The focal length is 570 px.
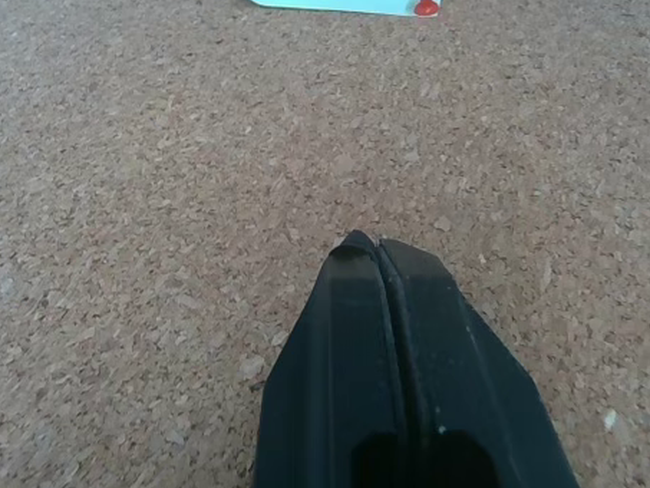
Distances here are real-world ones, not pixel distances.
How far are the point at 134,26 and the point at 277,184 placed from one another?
0.09 m

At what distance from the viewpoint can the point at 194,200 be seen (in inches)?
4.94

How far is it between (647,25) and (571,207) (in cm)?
8.1

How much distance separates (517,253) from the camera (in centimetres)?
11.0

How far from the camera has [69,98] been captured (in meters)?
0.15

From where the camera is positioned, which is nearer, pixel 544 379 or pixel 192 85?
pixel 544 379

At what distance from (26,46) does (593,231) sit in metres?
0.17

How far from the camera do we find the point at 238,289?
0.358 ft

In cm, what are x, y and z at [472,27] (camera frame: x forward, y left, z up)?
(16.3, -4.4, 6.4)

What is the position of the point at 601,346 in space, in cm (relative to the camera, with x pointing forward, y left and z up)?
(9.6, -4.7, -1.7)

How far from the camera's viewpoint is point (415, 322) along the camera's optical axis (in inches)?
2.96

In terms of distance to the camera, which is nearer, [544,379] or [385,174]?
[544,379]

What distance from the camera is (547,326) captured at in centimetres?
9.9

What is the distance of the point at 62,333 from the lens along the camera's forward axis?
0.11 metres

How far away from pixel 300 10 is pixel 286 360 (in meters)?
0.13

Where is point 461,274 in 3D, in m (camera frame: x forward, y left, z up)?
(0.107, -0.026, -0.006)

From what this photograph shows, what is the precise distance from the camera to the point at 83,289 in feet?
0.37

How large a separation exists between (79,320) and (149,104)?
6.8cm

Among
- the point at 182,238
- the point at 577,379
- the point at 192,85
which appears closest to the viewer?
the point at 577,379

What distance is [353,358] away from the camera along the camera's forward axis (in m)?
0.07

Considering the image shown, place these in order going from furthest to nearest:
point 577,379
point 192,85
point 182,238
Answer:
point 192,85 → point 182,238 → point 577,379

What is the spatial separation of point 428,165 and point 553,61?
0.06 m

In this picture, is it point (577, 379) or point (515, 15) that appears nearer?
point (577, 379)
